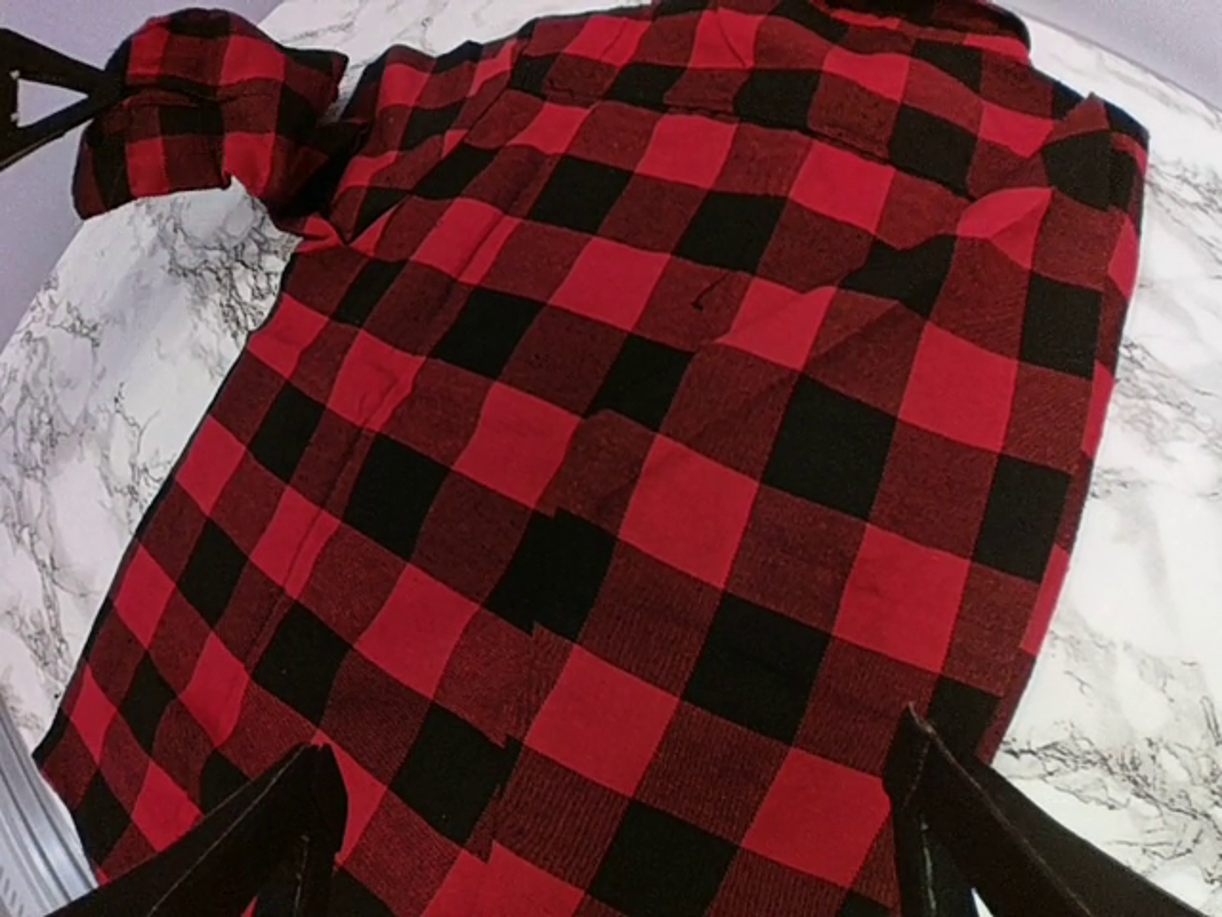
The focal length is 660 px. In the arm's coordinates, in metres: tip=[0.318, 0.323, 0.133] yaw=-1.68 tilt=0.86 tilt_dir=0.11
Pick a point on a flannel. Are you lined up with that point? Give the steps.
Flannel: at (646, 444)
Where the gripper would land, going straight down: (683, 743)
Gap right in the image ≈ -0.007 m
Gap up in the image ≈ 0.099 m
Image right, in the arm's axes = (cos(yaw), sin(yaw)) = (cos(-1.68), sin(-1.68)) = (-0.109, -0.994)
Image up, in the arm's axes = (-sin(yaw), cos(yaw)) = (0.994, -0.109)
Move = gap right × image right + gap up × image up = -0.007 × (-0.109, -0.994) + 0.099 × (0.994, -0.109) = (0.099, -0.004) m
Goal = tip + move = (0.318, 0.323) + (0.099, -0.004) = (0.417, 0.319) m
Length of the move = √(0.099² + (-0.004)²) = 0.099 m
Lined up (within 0.02 m)? 0.099 ≥ 0.02, so no
